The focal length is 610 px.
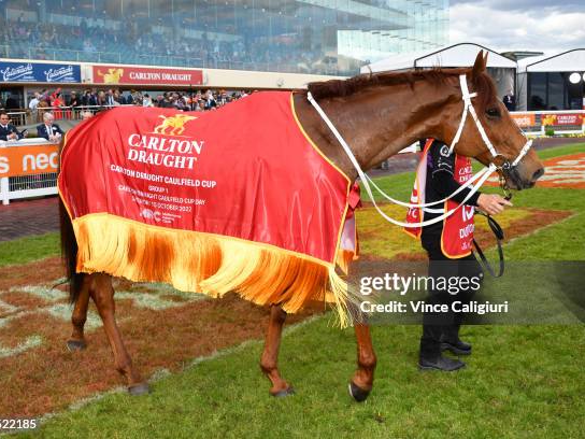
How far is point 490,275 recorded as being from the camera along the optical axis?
21.8 ft

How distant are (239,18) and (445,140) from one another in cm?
3753

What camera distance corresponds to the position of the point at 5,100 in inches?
1010

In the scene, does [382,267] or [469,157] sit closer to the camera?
[469,157]

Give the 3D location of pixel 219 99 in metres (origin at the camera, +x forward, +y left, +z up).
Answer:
(30.12, 3.61, 5.97)

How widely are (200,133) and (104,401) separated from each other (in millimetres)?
1903

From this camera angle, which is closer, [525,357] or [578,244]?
[525,357]

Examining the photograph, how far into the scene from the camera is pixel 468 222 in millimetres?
4415

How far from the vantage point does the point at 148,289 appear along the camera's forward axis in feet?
21.8

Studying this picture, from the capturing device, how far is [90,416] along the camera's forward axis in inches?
150

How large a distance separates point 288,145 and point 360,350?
1.40 meters

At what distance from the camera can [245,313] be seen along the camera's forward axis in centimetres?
577

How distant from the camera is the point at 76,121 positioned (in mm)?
20386

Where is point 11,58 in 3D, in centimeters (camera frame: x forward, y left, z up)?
(2646, 1233, 705)

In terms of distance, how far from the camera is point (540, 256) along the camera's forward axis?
7.40 metres

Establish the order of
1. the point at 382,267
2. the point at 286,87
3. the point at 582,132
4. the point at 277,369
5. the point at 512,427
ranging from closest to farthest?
the point at 512,427 < the point at 277,369 < the point at 382,267 < the point at 582,132 < the point at 286,87

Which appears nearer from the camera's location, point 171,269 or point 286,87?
point 171,269

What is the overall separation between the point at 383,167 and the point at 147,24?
20.9 metres

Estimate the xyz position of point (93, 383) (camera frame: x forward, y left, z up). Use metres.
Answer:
(4.33, 1.43, -1.18)

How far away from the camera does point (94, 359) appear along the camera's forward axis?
15.6 ft

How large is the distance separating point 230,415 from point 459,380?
5.39 ft

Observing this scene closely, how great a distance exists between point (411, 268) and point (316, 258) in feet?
12.7

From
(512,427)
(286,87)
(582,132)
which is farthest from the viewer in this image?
(286,87)
